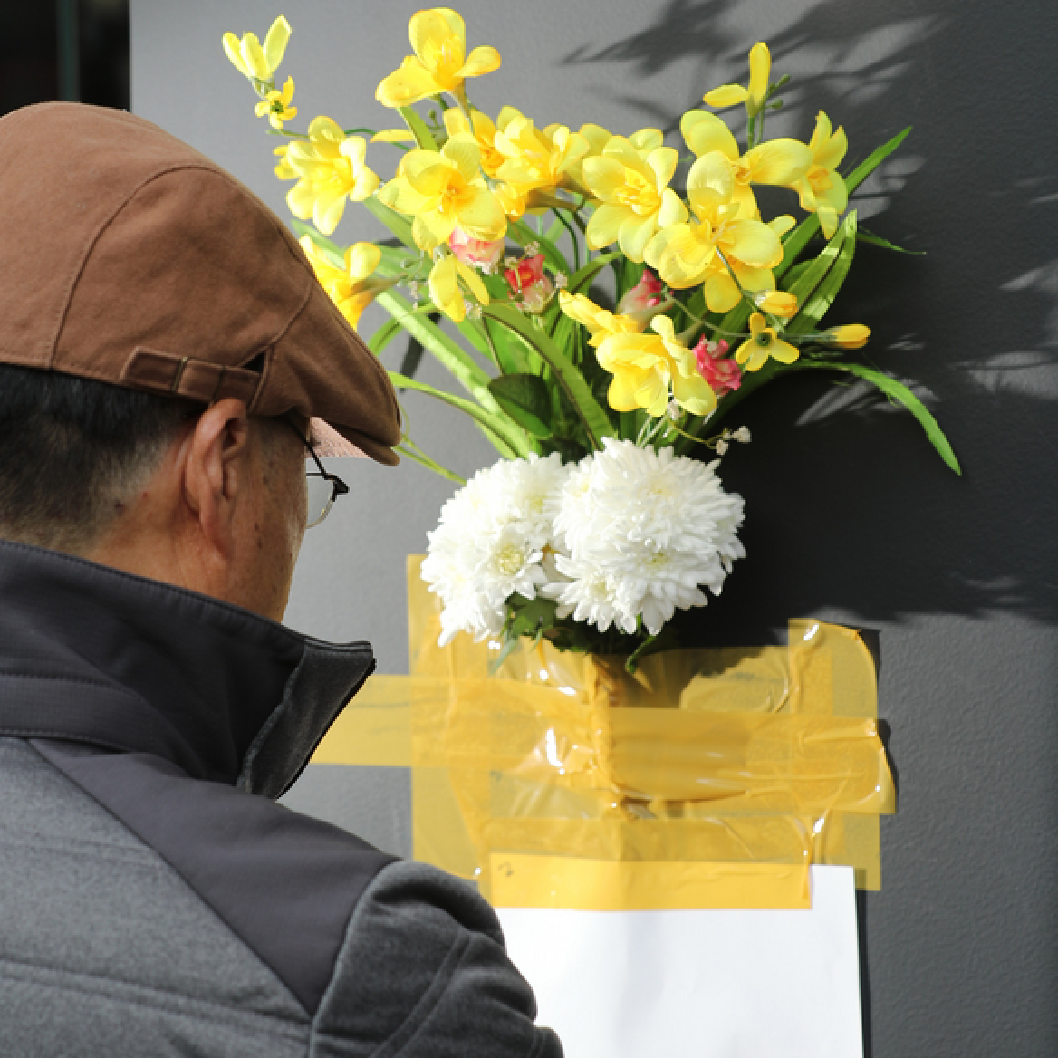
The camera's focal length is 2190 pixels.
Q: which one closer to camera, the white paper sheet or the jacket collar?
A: the jacket collar
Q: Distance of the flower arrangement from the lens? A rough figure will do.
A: 1.2 metres
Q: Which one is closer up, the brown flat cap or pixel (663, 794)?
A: the brown flat cap
